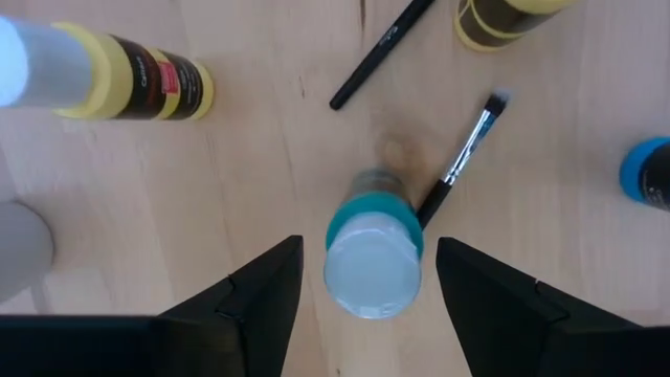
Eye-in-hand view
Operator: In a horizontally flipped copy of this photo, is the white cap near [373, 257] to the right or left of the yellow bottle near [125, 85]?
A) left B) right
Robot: A
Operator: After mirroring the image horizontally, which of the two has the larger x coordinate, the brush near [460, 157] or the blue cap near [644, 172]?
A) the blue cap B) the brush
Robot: B
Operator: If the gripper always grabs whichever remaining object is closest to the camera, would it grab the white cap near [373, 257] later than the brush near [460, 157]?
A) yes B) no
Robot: B
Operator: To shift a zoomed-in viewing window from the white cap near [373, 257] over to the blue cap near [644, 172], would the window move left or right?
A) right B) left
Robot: A
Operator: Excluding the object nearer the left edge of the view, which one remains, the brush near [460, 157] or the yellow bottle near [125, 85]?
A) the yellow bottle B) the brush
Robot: B
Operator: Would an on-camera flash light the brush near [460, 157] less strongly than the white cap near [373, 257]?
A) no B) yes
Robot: B
